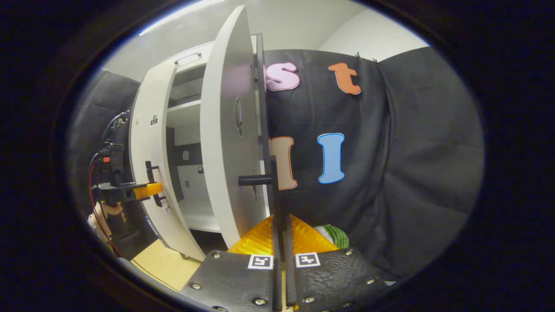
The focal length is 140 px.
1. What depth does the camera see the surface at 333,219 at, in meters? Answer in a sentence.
The z-distance from the camera to the surface at 333,219 is 0.773 m.
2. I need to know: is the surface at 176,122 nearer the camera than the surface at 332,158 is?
yes
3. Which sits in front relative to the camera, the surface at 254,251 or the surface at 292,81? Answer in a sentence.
Between the surface at 254,251 and the surface at 292,81, the one that comes first in depth is the surface at 254,251.
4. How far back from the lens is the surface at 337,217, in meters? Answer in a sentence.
The distance between the lens and the surface at 337,217 is 0.773 m.
